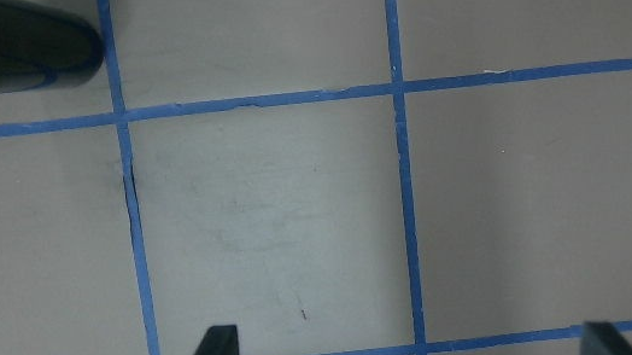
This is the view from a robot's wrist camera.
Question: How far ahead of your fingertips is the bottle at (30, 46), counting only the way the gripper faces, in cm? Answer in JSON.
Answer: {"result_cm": 22.7}

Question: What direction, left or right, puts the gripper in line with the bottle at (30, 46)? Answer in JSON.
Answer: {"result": "left"}

